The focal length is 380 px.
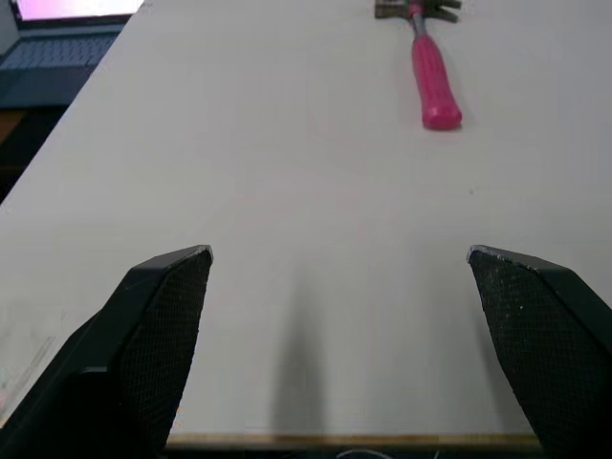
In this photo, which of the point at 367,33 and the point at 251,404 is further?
the point at 367,33

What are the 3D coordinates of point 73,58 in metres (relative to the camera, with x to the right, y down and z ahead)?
(-0.435, -0.321, 0.697)

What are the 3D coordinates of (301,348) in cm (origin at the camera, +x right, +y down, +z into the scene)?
(-0.2, 4.5, 14.6)

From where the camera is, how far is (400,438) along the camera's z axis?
0.409 feet

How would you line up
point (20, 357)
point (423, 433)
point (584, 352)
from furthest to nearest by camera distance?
1. point (20, 357)
2. point (423, 433)
3. point (584, 352)

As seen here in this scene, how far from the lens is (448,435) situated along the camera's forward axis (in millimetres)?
123

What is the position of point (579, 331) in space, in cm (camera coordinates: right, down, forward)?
(4.5, 1.7, 6.2)

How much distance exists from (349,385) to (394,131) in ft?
0.492

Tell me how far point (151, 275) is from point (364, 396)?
3.74 inches

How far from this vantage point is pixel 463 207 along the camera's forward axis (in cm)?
18.3

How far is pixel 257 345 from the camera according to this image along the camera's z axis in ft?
0.481

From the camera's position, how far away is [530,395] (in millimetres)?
74

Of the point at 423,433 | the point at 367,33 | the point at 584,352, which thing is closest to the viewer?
the point at 584,352

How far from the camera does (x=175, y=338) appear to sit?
76 millimetres

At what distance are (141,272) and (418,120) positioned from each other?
20.1 centimetres

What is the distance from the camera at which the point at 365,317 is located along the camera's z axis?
152 mm

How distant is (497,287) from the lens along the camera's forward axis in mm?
88

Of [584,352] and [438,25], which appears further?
[438,25]

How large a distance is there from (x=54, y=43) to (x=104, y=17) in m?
0.110

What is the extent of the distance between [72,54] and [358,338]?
816mm

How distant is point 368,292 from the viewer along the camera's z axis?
0.158m

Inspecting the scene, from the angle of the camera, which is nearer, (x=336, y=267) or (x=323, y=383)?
(x=323, y=383)

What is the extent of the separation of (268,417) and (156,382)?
0.249ft
